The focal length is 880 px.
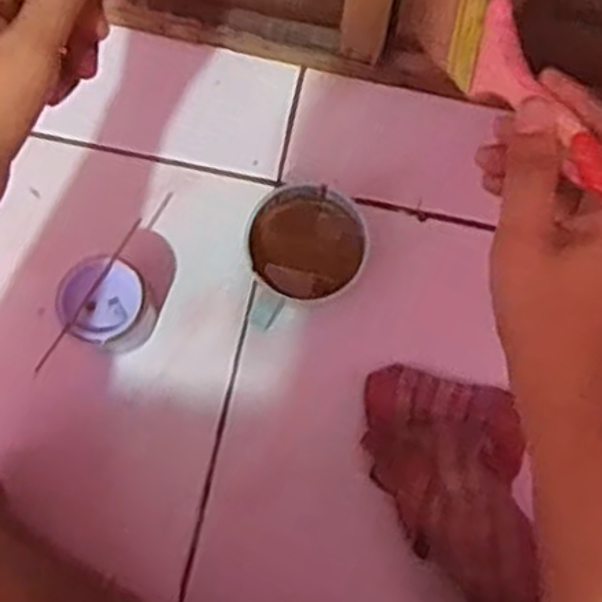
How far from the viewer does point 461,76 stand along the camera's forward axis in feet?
1.471

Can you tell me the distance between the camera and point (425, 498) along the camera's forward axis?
530mm

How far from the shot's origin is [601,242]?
14.02 inches

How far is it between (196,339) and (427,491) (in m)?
0.188

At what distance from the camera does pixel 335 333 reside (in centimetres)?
61.6

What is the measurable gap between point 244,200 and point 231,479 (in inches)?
7.52

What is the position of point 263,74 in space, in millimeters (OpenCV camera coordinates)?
(-27, -169, 645)

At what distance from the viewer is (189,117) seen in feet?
2.116

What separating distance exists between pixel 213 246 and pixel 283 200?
0.080m

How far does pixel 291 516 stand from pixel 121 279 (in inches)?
7.62

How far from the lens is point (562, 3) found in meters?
0.505

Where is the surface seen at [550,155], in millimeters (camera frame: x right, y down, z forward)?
(106, -62, 369)

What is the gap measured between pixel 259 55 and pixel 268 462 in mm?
289

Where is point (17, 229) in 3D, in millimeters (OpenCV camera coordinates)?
(-200, -52, 622)

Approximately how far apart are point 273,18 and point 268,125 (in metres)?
0.079

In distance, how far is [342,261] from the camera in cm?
56.5

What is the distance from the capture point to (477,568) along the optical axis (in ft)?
1.728

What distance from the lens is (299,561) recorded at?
1.965 feet
